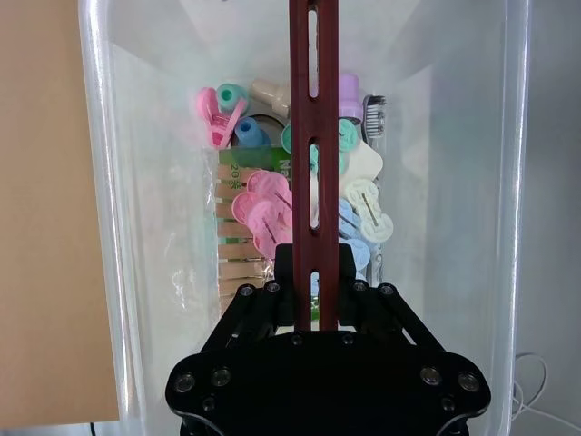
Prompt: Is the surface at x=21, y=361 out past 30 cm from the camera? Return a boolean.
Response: true

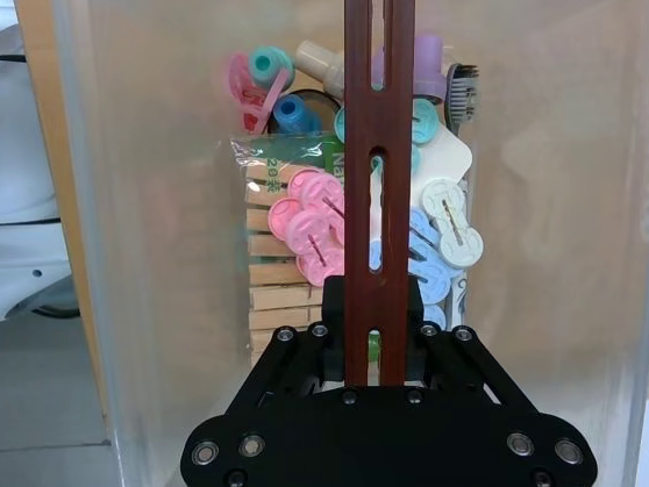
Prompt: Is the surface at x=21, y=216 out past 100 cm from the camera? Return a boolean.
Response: false

